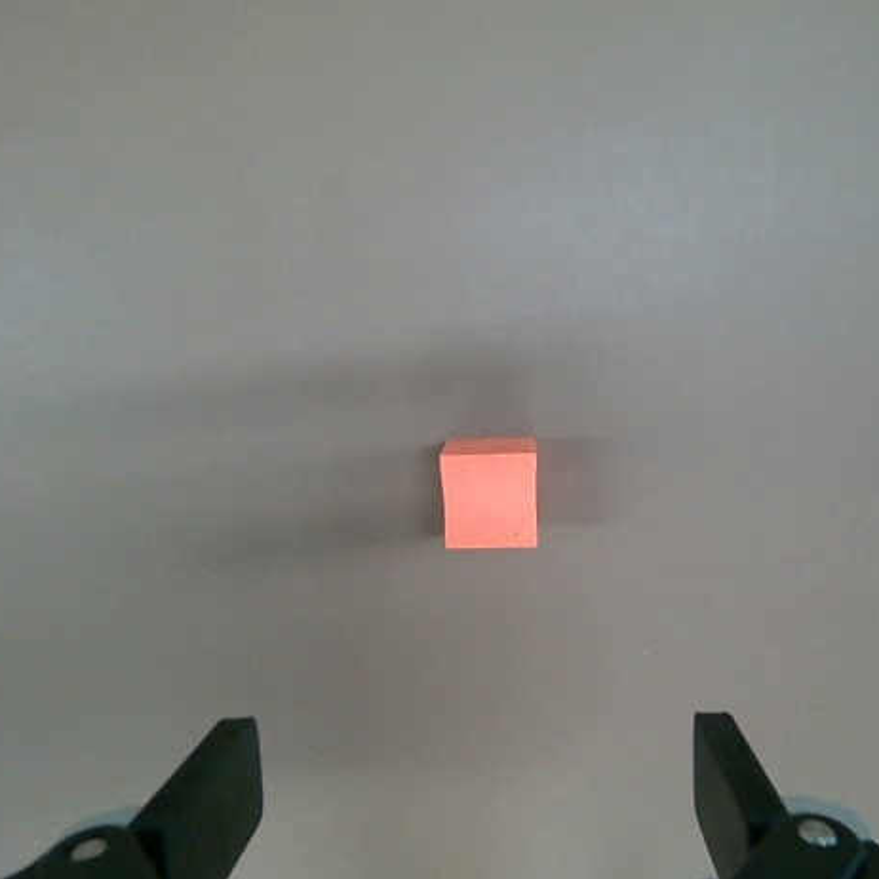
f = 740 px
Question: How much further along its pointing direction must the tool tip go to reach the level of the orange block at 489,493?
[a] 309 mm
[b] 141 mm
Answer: [a] 309 mm

